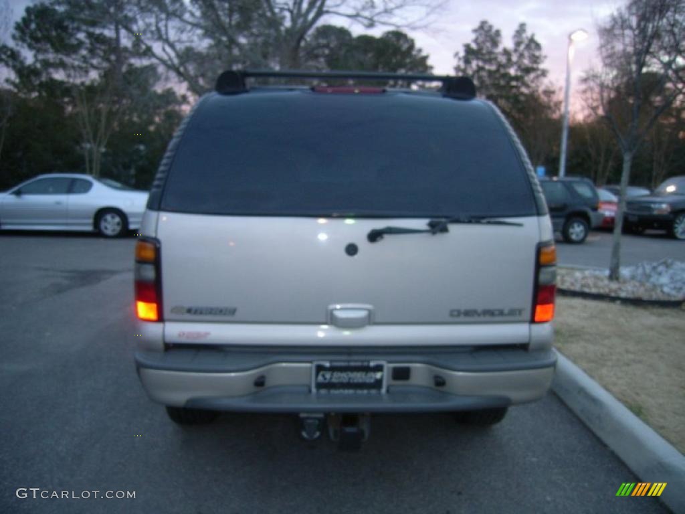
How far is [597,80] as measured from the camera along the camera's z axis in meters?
7.41

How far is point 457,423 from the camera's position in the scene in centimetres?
365

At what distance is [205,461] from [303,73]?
226 centimetres

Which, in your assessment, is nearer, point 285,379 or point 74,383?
point 285,379

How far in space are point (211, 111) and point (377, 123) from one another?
0.88m

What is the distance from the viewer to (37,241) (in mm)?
12297

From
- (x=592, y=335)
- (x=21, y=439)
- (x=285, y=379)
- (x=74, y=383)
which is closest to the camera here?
(x=285, y=379)

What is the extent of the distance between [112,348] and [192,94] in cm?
1819

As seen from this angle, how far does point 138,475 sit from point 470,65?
48396 millimetres

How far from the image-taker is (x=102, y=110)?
22.3 meters

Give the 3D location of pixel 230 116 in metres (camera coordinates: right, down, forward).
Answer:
(-0.58, -0.73, 2.93)

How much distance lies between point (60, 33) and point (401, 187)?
2673 centimetres

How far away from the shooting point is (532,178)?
282 cm

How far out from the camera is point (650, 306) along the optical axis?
251 inches

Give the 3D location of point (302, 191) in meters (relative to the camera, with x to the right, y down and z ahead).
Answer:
(-0.19, -0.31, 2.65)

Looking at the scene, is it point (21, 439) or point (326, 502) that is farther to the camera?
point (21, 439)

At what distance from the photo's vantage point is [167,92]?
20969 mm

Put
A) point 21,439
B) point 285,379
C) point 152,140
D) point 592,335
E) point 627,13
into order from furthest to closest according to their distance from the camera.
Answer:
point 152,140 → point 627,13 → point 592,335 → point 21,439 → point 285,379

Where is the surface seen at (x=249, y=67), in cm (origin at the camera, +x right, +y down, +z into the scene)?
(-327, -665, 1980)

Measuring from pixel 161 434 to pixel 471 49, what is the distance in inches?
1908

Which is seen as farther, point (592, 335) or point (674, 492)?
point (592, 335)

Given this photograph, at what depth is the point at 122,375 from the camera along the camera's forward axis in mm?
4438

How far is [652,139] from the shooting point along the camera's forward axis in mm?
25438
